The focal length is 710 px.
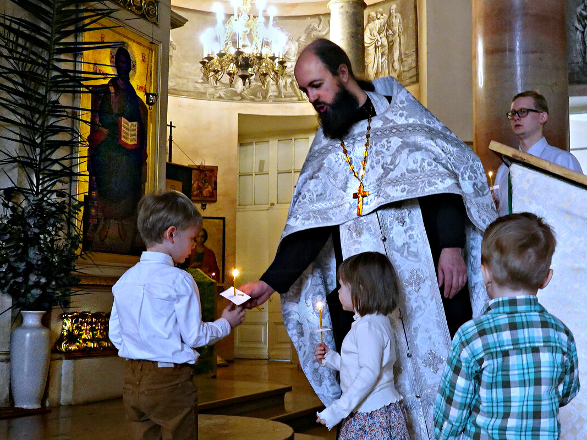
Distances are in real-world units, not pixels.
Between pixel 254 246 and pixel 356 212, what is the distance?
11465 mm

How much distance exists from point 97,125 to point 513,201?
14.3 feet

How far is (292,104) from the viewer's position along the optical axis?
13.7 metres

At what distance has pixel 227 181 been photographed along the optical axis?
13.5m

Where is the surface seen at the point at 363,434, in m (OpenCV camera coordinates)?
(0.26, 0.80, 2.65)

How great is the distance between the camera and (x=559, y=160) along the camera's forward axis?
12.7 ft

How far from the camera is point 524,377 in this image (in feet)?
5.99

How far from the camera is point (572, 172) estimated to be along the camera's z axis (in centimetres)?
289

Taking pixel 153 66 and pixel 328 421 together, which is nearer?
pixel 328 421

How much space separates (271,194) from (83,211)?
839 cm

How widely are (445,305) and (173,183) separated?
31.1ft

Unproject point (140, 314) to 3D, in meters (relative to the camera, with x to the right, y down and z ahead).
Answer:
(-0.56, 0.35, 2.58)

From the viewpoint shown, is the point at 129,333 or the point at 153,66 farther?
the point at 153,66

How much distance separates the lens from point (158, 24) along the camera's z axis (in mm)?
7323

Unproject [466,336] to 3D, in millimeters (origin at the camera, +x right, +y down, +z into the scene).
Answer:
(459, 308, 1866)

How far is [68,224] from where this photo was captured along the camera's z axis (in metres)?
5.68

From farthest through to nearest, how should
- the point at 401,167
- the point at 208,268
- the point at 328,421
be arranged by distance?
the point at 208,268
the point at 401,167
the point at 328,421

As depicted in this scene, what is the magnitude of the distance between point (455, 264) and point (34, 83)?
4.18 meters

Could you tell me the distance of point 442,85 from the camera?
11.3 meters

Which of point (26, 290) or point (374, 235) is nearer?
point (374, 235)

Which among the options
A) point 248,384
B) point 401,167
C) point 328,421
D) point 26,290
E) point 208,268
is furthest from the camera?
point 208,268

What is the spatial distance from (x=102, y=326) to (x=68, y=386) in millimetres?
644

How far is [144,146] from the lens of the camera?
7.03 m
